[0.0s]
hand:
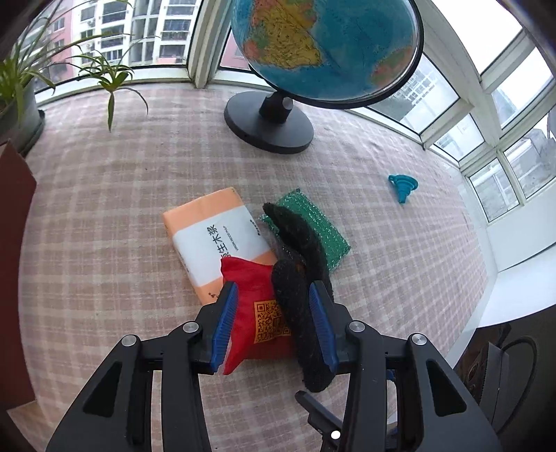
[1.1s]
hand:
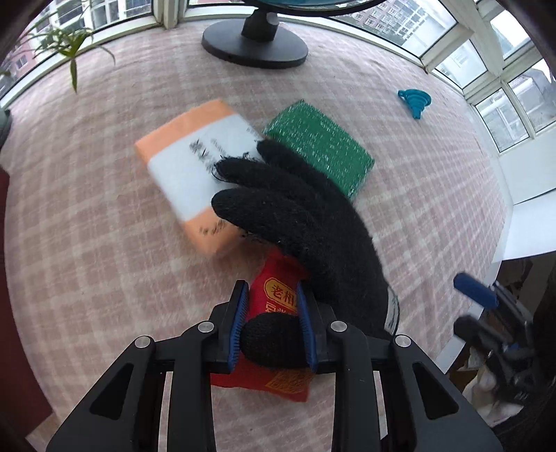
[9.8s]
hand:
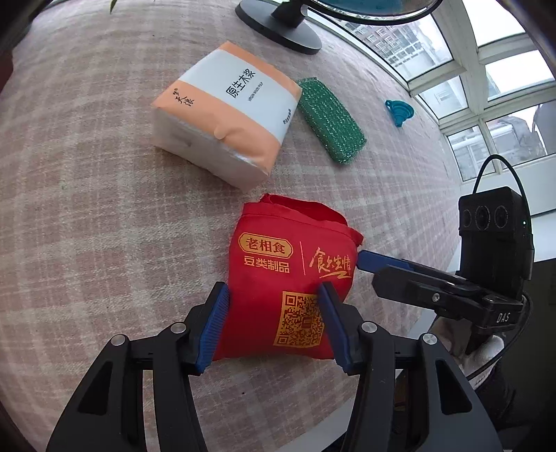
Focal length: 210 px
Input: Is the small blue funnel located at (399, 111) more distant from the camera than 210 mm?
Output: Yes
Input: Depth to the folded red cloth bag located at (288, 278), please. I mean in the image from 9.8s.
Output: Approx. 118 mm
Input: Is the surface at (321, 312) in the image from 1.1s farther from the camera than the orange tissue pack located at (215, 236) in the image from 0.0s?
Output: No
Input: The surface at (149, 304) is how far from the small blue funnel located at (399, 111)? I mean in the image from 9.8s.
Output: Approx. 555 mm
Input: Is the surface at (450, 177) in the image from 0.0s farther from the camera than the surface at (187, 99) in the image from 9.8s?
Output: Yes
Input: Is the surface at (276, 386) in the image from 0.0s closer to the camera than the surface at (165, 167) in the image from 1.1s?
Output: No
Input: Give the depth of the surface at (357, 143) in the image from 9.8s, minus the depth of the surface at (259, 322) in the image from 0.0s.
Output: 90 mm
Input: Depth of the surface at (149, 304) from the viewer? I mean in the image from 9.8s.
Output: Approx. 111 mm
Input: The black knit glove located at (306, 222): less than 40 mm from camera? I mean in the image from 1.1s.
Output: No
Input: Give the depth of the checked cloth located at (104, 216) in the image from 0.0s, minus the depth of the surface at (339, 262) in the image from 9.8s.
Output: 59 mm
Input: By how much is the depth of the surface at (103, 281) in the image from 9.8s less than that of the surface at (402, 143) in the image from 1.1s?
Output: 178 mm
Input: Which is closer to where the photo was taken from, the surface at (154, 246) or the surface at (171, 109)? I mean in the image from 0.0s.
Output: The surface at (154, 246)
